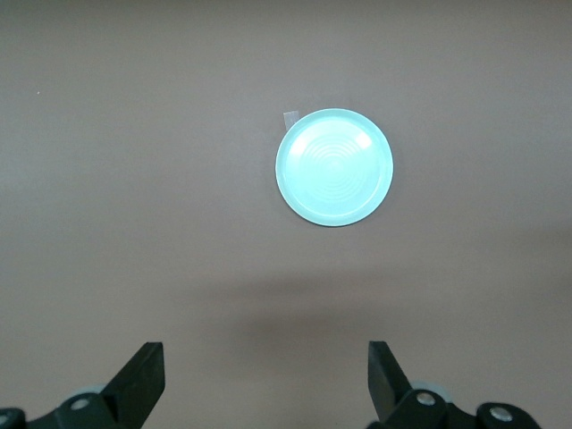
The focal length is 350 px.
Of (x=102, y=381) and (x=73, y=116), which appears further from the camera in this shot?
(x=102, y=381)

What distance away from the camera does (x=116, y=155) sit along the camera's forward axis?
22.11 inches

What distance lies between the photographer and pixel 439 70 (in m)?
0.536

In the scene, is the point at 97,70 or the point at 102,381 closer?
the point at 97,70

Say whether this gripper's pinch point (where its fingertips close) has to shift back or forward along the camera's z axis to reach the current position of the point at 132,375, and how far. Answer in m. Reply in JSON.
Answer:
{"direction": "back", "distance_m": 0.042}

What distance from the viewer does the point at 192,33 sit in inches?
21.26

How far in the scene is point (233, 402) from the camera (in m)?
0.591

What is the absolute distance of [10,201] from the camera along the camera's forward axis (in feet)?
1.879

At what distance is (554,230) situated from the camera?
21.73 inches

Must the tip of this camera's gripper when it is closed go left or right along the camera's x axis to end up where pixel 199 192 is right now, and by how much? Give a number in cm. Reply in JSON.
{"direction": "left", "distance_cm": 13.5}

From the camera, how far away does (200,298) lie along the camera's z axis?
1.900ft

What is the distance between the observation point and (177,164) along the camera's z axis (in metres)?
0.561

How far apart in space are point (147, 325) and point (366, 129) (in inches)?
19.18

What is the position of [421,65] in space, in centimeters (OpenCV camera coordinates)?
(20.7, -23.8, 53.6)

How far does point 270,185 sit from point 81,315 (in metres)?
0.392

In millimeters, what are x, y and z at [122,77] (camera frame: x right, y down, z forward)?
(-265, -226, 549)

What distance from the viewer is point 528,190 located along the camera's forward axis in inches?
21.59

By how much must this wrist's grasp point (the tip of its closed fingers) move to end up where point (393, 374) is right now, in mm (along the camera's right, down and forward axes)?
(47, -8, -45)

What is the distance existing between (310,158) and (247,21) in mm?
234

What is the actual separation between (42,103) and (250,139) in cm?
34.4

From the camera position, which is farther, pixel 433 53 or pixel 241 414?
pixel 241 414

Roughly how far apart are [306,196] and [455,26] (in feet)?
1.141

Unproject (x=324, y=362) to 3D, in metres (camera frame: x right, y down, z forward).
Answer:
(0.061, 0.242, 0.580)

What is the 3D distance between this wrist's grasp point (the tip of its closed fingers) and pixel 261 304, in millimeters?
422

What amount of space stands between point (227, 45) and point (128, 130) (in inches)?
8.22
